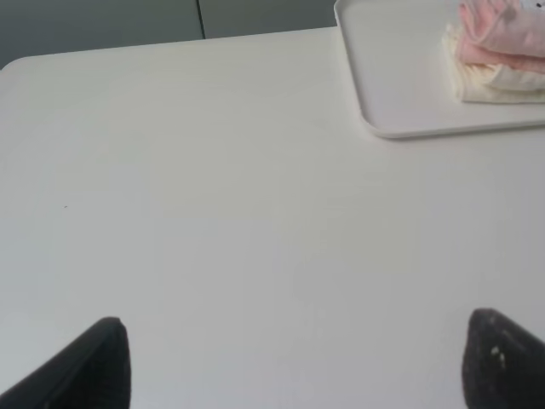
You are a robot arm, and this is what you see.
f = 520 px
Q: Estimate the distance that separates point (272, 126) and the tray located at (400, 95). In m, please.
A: 0.147 m
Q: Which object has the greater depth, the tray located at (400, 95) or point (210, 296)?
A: The tray located at (400, 95)
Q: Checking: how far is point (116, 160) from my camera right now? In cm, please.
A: 52.2 cm
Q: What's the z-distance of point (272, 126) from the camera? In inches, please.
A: 21.6 in
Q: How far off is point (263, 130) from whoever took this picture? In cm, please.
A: 54.3 cm
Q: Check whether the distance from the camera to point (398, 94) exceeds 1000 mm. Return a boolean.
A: False
